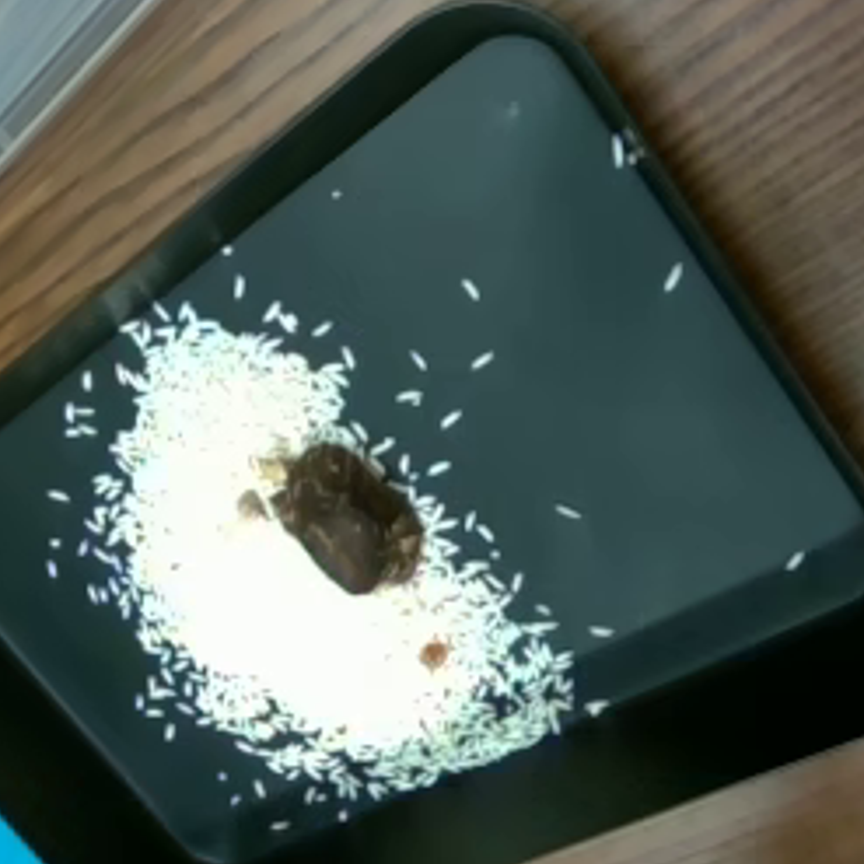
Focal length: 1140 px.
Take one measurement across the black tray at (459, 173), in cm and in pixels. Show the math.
Actual size: about 19.7 cm
Opposite edges: (143, 259), (613, 823)
Size in the image = sqrt((613 - 143)^2 + (823 - 259)^2) = 734 px
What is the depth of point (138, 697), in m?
0.373
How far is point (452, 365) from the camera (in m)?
0.289
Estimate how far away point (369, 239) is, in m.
0.282
